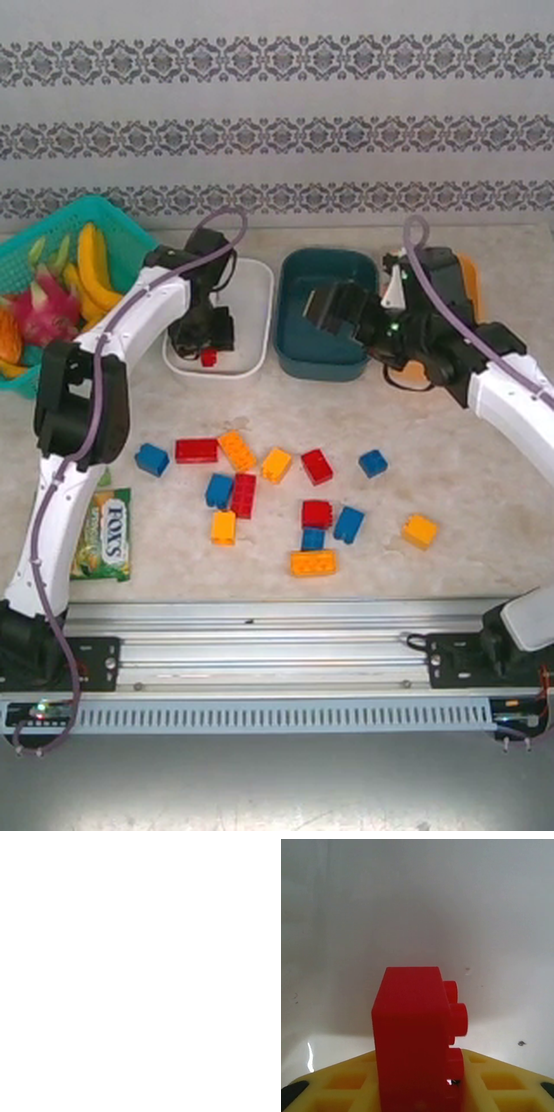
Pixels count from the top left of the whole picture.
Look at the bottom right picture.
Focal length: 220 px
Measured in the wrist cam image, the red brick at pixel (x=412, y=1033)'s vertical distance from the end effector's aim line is 3.5 centimeters up.
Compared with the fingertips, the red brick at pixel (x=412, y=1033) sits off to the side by 0.3 centimeters left.
